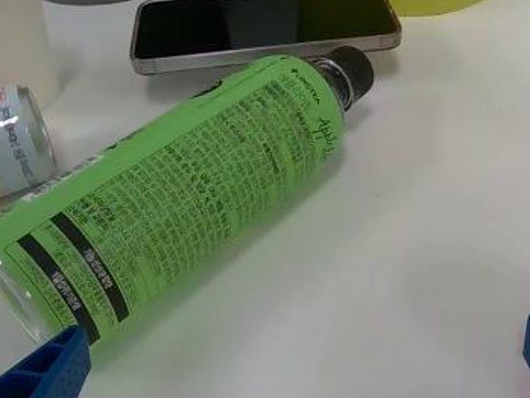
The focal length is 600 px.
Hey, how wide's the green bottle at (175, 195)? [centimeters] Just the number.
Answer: 6.1
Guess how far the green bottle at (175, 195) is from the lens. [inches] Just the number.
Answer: 9.0
